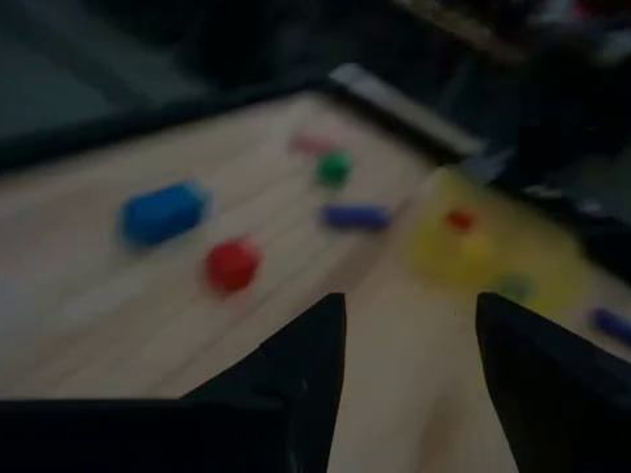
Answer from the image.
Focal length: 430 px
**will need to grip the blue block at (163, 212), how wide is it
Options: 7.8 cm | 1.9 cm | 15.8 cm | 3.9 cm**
3.9 cm

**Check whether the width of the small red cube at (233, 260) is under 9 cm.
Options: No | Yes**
Yes

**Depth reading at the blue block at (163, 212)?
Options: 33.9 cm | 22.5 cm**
33.9 cm

